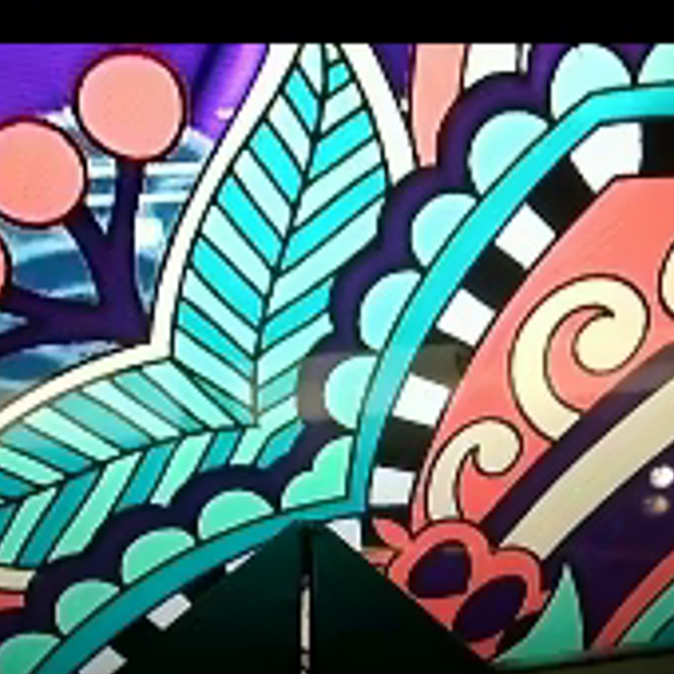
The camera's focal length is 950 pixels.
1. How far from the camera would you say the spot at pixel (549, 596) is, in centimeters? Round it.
36 centimeters
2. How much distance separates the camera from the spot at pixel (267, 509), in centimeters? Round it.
33 centimeters
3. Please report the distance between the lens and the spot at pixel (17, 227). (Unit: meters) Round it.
0.28 meters
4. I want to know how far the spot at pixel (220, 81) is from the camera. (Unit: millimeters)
277 millimeters
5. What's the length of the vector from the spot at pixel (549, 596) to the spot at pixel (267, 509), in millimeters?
114 millimeters
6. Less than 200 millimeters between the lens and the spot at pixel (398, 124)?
no
